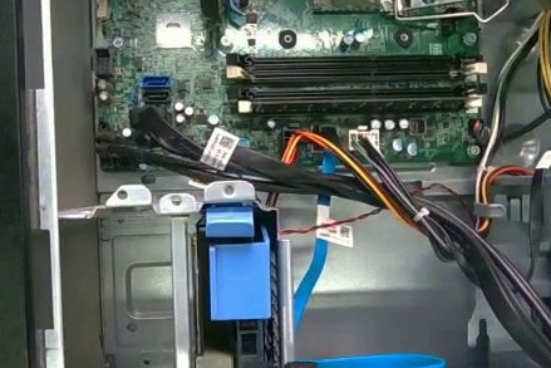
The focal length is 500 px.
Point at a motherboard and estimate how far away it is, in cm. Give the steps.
Location: (246, 19)
Edges: (94, 25), (478, 25)
Apparent size = 478 - 94 = 384 px
Physical size ≈ 24.4 cm
Depth = focal length · physical size / apparent size = 500 · 24.4 / 384 = 31.8 cm
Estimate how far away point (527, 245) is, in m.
0.26
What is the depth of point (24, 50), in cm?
15.5
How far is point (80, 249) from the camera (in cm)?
27.5
